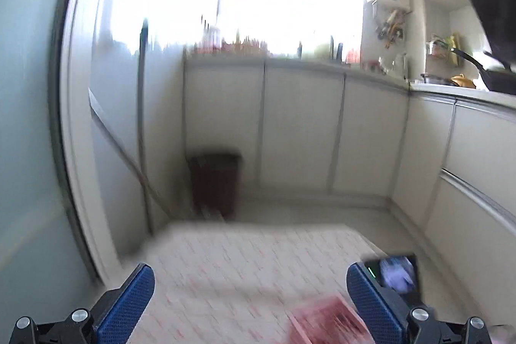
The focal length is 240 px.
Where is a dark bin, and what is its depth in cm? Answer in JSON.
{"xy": [213, 171], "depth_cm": 90.1}
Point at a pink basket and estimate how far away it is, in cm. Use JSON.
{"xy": [328, 333], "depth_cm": 27.0}
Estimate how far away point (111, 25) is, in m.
0.333
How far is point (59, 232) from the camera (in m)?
0.276
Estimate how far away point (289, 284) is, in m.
0.400
